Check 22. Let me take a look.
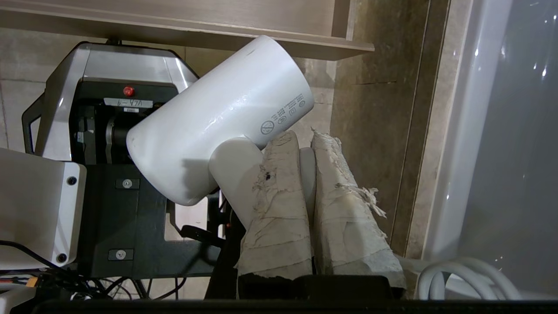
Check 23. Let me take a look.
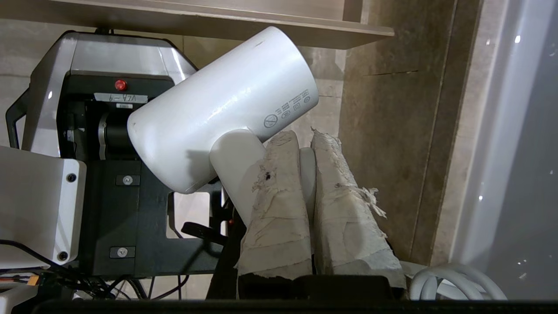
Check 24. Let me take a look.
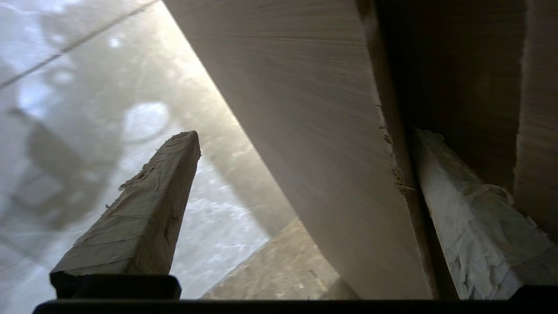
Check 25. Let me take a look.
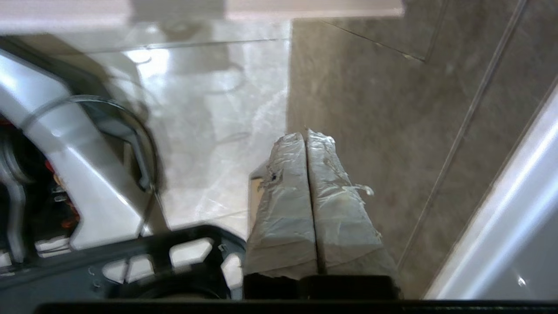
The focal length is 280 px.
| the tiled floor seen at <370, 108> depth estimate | 18.7 inches. |
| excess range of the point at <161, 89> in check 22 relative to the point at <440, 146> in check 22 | 8.5 inches. |
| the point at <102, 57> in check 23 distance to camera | 27.0 inches. |
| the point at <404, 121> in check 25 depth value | 16.1 inches. |
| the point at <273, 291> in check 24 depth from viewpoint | 23.4 inches. |
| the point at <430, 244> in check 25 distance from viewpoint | 16.0 inches. |
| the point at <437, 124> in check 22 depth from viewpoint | 22.4 inches. |
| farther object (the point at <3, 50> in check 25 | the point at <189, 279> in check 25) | The point at <3, 50> in check 25. |
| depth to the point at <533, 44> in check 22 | 20.7 inches. |
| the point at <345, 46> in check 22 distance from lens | 24.5 inches. |
